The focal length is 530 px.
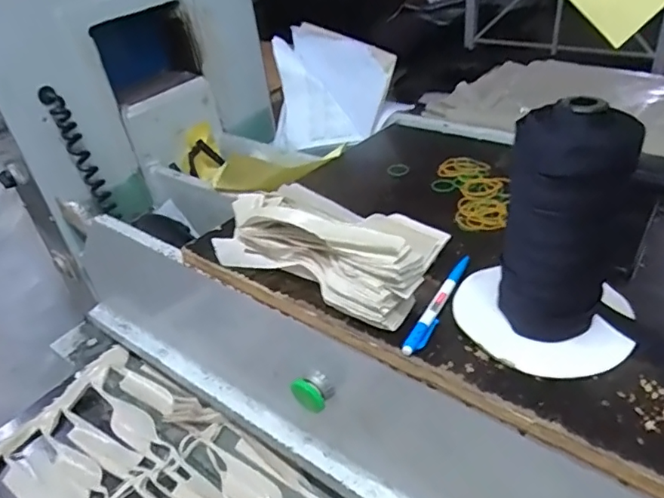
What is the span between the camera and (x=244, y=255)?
0.54 m

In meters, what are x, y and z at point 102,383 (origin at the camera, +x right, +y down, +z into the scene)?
(-0.352, 0.207, 0.822)

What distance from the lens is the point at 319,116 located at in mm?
921

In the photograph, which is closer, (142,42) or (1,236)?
(142,42)

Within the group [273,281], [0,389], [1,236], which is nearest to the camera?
[273,281]

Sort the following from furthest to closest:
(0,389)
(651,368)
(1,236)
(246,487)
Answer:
1. (0,389)
2. (1,236)
3. (246,487)
4. (651,368)

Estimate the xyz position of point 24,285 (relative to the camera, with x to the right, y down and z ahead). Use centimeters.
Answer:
(-68.4, 8.1, 118.9)

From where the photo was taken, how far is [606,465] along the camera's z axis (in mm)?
333

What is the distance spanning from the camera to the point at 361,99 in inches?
34.32

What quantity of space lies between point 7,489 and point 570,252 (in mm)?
763

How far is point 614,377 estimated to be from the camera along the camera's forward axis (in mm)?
380

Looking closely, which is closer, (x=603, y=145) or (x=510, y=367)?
(x=603, y=145)

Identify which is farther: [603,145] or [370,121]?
[370,121]

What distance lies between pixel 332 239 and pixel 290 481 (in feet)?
1.12

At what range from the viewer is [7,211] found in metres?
1.08

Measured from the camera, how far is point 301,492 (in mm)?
619

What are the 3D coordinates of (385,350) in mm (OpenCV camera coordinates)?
(43, 81, 426)

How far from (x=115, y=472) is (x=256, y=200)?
0.42 meters

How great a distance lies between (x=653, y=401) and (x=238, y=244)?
1.235 ft

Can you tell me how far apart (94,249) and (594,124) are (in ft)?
2.42

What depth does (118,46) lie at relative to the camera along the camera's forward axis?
2.713 feet

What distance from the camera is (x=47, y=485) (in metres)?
0.71

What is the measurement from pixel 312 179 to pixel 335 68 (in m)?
0.29
